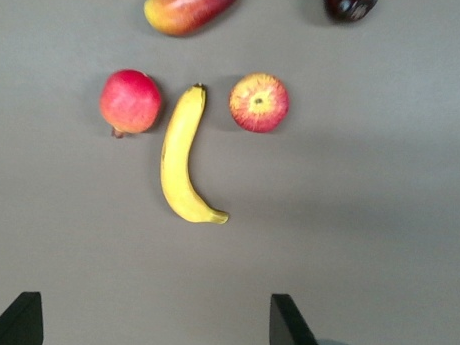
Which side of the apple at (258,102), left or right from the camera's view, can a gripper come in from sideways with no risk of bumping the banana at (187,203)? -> right
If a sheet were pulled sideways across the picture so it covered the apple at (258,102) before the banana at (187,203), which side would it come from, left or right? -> right
